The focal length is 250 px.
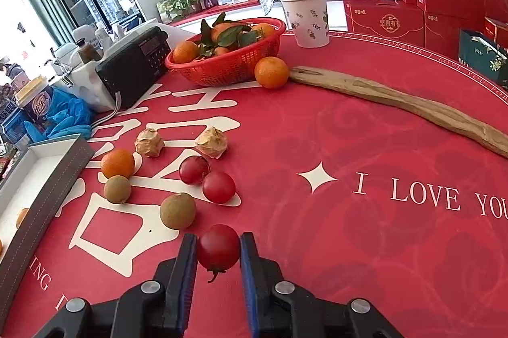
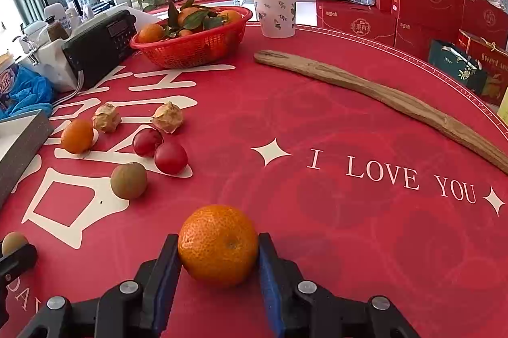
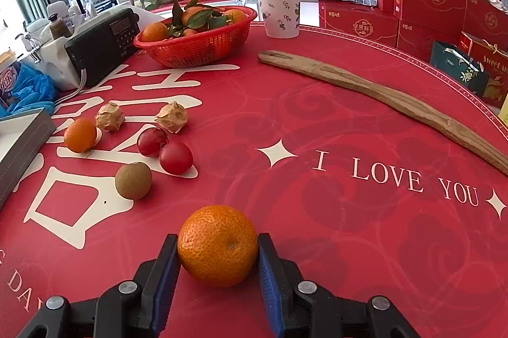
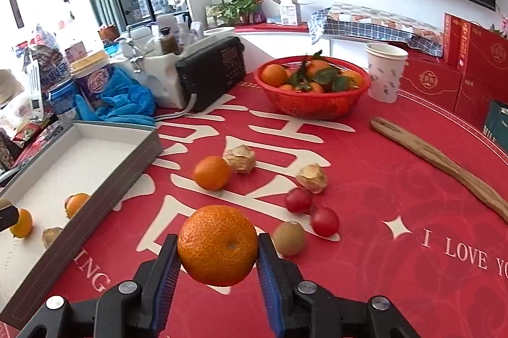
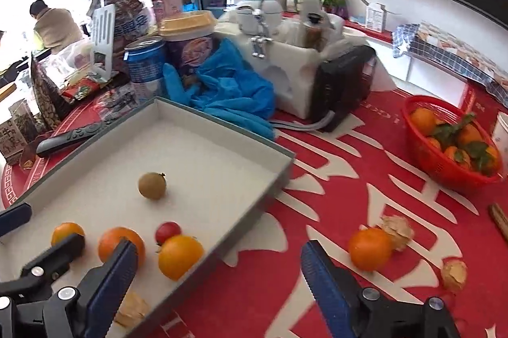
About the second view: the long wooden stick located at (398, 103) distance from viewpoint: 0.172 meters
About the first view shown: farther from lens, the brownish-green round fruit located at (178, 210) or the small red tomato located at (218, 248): the brownish-green round fruit
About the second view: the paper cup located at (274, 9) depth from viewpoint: 0.283 meters
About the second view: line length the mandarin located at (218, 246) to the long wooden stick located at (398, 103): 0.198 meters
